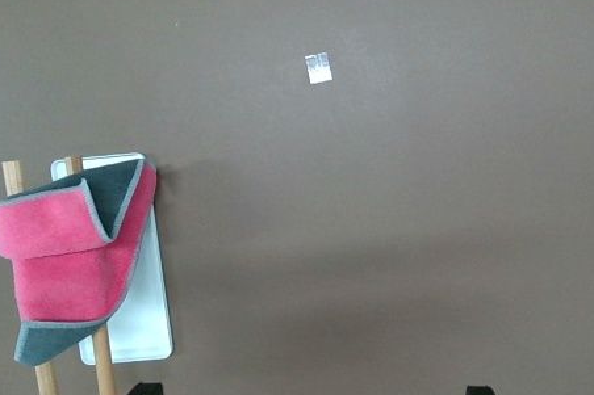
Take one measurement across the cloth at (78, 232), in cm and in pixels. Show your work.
True size ~ 14.2 cm
Opposite edges: (66, 177), (99, 325)
Size in the image = sqrt((99 - 66)**2 + (325 - 177)**2) = 152 px
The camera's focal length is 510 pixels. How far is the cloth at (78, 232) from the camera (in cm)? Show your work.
Distance = focal length * true size / size in the image = 510 * 14.2 / 152 = 47.6 cm
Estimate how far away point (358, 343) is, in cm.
60.0
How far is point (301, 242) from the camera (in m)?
0.587
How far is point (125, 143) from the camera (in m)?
0.576
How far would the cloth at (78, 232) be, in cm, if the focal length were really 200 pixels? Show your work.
Distance = focal length * true size / size in the image = 200 * 14.2 / 152 = 18.7 cm
